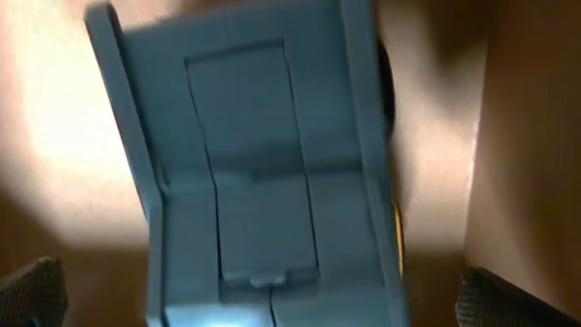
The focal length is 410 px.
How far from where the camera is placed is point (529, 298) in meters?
0.080

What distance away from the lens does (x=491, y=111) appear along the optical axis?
13.3 cm

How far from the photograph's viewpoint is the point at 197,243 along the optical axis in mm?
93

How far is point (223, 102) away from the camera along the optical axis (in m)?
0.090

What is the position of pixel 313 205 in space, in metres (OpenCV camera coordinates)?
(0.005, 0.009, 0.094)

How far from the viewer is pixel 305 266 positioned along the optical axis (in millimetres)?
88

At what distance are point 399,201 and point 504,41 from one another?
0.061m

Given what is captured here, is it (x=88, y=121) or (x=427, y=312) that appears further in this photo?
(x=427, y=312)

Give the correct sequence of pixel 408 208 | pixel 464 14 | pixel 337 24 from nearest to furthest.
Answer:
pixel 337 24 → pixel 464 14 → pixel 408 208

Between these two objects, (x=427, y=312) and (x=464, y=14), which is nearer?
(x=464, y=14)

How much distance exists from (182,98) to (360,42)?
1.57 inches

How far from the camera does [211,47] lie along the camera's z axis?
0.282 ft

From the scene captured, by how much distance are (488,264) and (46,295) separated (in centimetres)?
13.0

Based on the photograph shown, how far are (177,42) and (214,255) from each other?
0.047 meters

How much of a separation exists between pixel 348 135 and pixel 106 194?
10.3 cm

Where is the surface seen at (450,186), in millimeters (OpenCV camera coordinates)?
(55, 8, 148)

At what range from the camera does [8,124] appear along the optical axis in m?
0.142

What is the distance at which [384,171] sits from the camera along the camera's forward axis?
0.304 ft

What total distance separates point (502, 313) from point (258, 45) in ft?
0.232

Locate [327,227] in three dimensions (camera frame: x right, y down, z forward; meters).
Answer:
(0.008, 0.014, 0.091)

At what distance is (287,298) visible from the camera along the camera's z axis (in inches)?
3.38

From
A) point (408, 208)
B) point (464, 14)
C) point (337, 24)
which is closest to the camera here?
point (337, 24)
